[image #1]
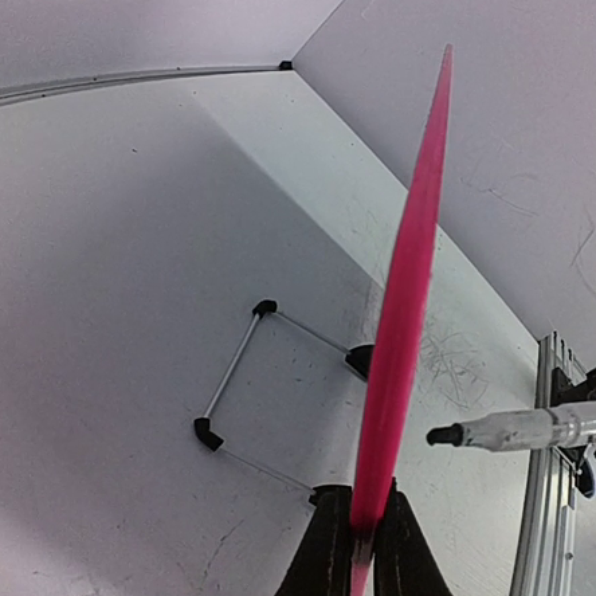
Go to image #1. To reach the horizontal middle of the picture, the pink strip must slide left.
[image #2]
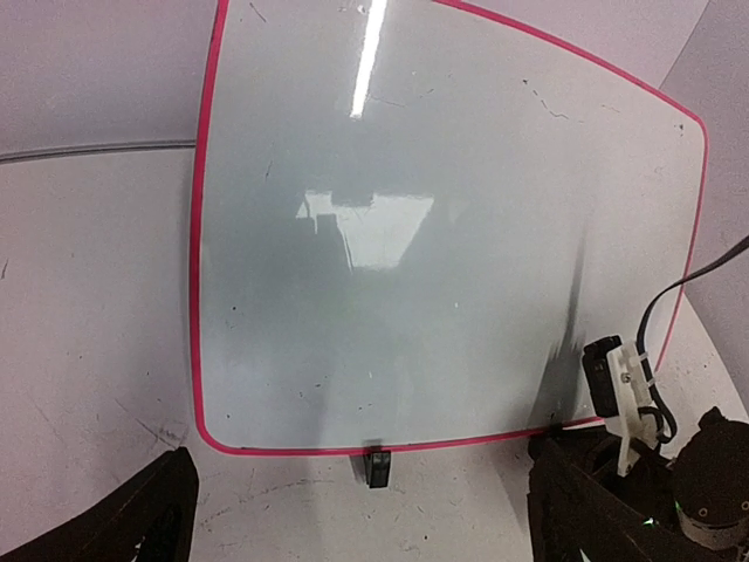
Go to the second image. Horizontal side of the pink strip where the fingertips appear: right
